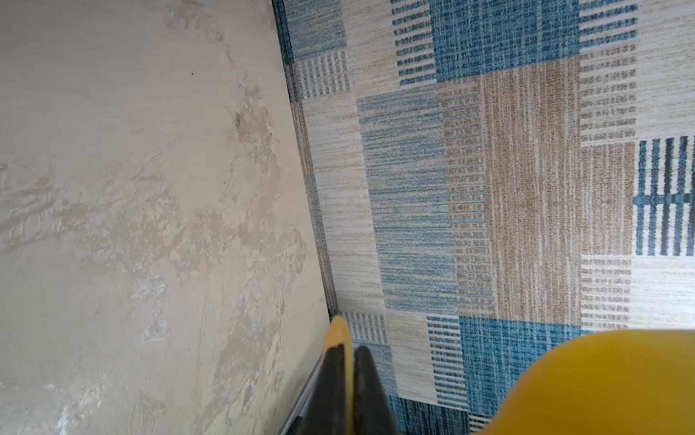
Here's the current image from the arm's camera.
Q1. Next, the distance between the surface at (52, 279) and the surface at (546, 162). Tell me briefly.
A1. Roughly 58.1 cm.

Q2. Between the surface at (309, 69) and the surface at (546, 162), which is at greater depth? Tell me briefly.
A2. The surface at (309, 69) is more distant.

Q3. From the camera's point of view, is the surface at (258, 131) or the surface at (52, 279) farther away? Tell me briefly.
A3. The surface at (258, 131) sits farther back.

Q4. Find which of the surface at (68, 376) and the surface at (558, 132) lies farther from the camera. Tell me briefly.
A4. It's the surface at (558, 132).

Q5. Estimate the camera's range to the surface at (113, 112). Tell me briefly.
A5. The depth is 26.2 cm.

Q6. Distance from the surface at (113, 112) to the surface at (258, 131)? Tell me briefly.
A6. 19.7 cm

